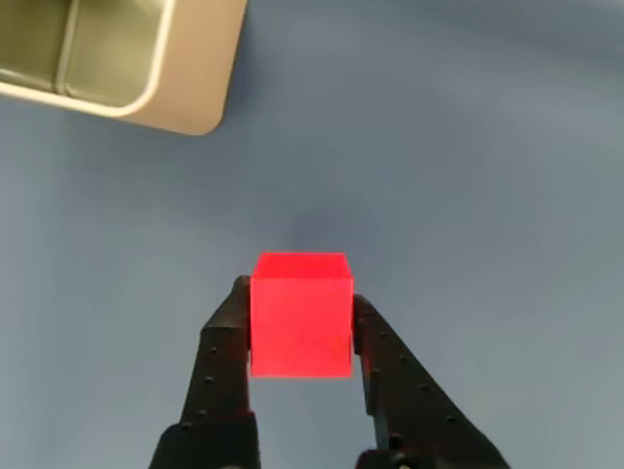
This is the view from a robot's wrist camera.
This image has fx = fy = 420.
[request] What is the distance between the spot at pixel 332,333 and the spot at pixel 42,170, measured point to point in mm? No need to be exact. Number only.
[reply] 148
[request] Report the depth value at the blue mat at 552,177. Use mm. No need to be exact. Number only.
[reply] 189
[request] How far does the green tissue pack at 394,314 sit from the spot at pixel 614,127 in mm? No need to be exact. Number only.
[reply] Not visible
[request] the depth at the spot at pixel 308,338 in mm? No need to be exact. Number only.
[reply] 141
